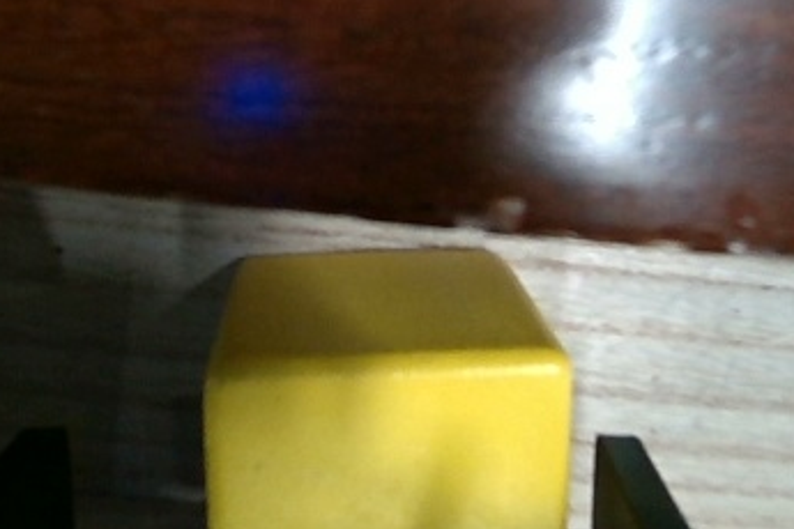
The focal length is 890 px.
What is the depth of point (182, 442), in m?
0.167
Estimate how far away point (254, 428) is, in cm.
11.6
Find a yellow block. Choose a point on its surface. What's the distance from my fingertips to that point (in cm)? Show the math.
Where the fingertips would meet: at (340, 456), depth ≈ 16.4 cm
Yellow block: at (390, 387), depth ≈ 11.7 cm
Forward = object depth − fingertip depth = 11.7 − 16.4 = -4.7 cm
Right of the fingertips ≈ 1.0 cm
Down from the fingertips ≈ -2.6 cm
Straight-line distance = √(forward² + right² + down²) = √((-4.7)² + 1.0² + (-2.6)²) = 5.5 cm
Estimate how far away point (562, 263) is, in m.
0.168
